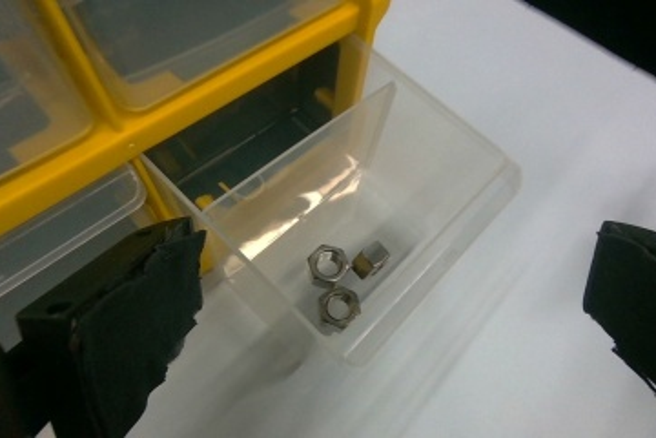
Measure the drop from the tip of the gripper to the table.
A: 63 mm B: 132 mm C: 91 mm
B: 132 mm
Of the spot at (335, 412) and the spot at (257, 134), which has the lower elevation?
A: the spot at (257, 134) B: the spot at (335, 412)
B: the spot at (335, 412)
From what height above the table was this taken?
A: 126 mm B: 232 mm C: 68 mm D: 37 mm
B: 232 mm
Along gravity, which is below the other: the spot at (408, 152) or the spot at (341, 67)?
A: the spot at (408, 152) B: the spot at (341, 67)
A: the spot at (408, 152)
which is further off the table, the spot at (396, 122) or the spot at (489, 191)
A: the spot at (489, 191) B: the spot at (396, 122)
A: the spot at (489, 191)
